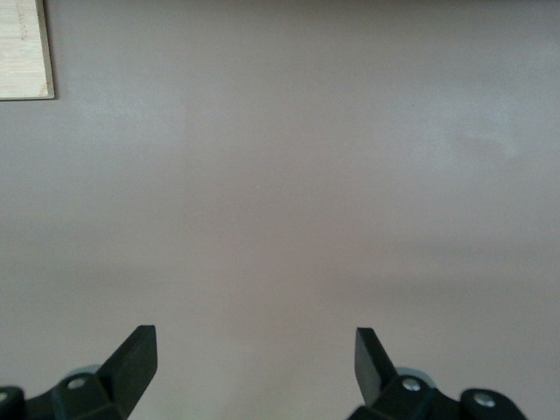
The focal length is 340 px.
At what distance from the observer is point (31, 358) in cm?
64.1

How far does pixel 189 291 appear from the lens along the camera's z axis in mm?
621

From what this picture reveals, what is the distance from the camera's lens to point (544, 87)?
0.562 m

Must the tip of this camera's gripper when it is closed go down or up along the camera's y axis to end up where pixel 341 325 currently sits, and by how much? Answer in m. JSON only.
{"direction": "down", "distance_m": 0.152}

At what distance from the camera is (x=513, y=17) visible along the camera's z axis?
0.545m

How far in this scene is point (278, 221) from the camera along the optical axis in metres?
0.600

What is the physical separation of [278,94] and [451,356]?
58.0cm

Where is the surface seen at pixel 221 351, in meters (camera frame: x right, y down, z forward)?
(-0.114, 0.265, 0.639)

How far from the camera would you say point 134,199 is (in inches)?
23.41

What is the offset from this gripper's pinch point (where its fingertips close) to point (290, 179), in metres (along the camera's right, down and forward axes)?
(0.026, -0.114, 0.425)

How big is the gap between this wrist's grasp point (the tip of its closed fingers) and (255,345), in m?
0.513

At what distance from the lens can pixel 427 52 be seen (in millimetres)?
554

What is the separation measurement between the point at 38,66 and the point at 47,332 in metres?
0.477

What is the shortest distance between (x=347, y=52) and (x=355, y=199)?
0.245 metres

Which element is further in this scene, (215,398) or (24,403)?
(215,398)

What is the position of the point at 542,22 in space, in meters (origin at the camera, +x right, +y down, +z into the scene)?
(0.421, -0.307, 0.546)

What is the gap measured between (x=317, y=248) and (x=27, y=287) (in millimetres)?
538

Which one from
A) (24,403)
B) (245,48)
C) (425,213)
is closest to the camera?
(24,403)

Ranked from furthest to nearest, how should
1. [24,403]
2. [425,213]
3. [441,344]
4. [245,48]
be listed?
[441,344], [425,213], [245,48], [24,403]

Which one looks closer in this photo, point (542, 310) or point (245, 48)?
point (245, 48)

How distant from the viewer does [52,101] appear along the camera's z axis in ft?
1.863

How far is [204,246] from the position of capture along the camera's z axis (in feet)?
1.992

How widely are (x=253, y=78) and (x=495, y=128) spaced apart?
420 millimetres

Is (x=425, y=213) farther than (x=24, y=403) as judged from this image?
Yes

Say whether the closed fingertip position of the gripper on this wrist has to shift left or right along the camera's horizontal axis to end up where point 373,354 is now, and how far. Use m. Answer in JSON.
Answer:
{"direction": "right", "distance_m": 0.044}

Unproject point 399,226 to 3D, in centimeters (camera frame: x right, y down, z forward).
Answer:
(20.8, 2.6, 60.0)
